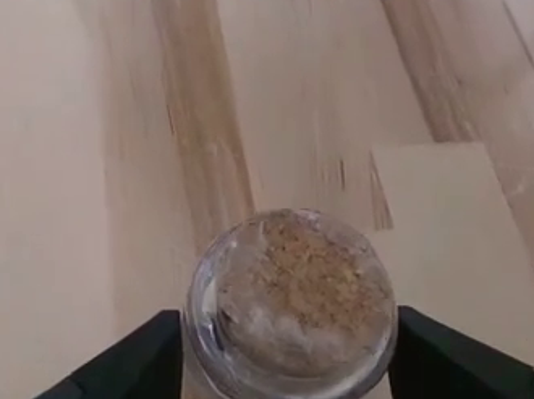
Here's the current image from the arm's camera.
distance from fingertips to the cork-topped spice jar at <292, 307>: 0.02 metres
